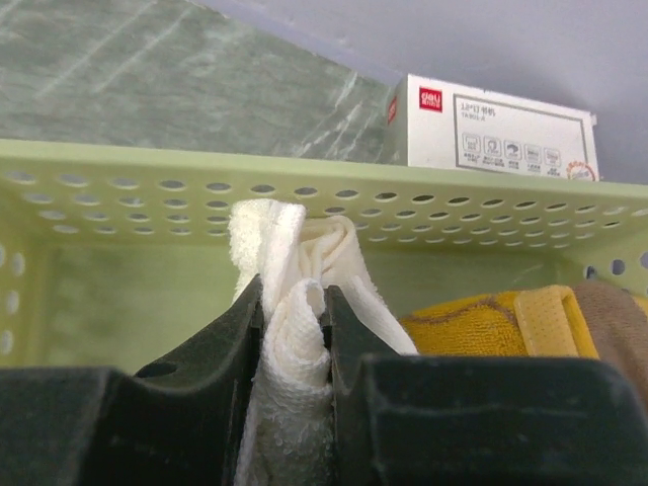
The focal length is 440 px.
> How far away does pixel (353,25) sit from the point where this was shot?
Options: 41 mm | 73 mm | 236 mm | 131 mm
236 mm
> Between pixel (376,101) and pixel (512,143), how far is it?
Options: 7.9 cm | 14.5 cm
7.9 cm
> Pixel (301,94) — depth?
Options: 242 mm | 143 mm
242 mm
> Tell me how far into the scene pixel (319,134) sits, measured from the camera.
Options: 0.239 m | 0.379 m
0.239 m
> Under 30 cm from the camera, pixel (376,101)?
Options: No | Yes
Yes
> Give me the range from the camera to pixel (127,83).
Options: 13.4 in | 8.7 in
8.7 in
